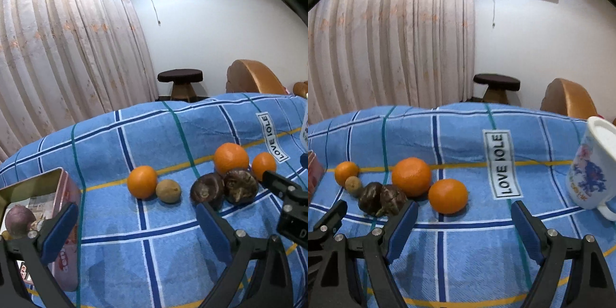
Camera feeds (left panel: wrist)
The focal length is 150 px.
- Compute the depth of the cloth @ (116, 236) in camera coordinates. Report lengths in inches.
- 5.1 in
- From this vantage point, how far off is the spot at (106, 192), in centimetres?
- 17.9 cm
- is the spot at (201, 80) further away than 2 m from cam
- No
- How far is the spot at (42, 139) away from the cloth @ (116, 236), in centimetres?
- 23.1 cm
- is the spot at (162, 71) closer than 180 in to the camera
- Yes
